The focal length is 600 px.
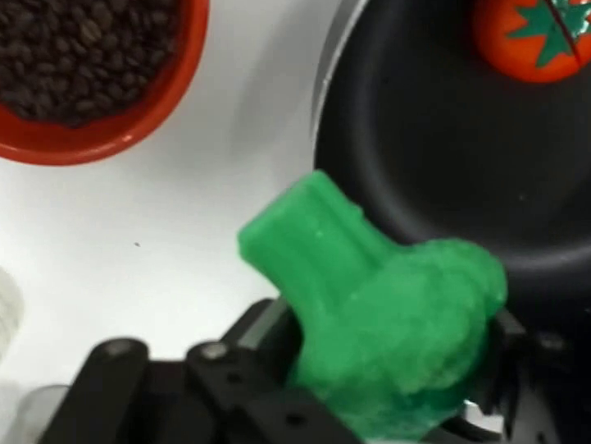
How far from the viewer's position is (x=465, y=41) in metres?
0.30

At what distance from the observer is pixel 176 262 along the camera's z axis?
1.232ft

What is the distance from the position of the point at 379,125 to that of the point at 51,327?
259mm

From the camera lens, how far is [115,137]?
288 mm

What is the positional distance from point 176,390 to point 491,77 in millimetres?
260

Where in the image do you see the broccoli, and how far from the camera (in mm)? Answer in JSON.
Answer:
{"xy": [384, 314], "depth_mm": 127}

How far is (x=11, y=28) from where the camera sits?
290 millimetres

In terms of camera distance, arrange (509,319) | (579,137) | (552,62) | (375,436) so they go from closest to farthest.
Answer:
1. (375,436)
2. (509,319)
3. (552,62)
4. (579,137)

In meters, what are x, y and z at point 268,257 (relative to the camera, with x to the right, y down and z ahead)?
(-0.006, 0.008, 0.138)

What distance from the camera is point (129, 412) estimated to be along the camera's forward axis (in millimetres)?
99

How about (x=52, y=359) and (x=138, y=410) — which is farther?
(x=52, y=359)

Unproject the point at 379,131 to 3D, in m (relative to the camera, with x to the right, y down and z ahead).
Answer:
(0.044, -0.047, 0.323)

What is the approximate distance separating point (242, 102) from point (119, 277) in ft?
0.47

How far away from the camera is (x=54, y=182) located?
355 millimetres

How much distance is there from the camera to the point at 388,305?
0.13 m

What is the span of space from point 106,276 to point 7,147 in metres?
0.12

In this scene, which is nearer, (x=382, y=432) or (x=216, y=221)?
(x=382, y=432)

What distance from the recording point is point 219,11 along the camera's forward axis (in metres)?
0.31
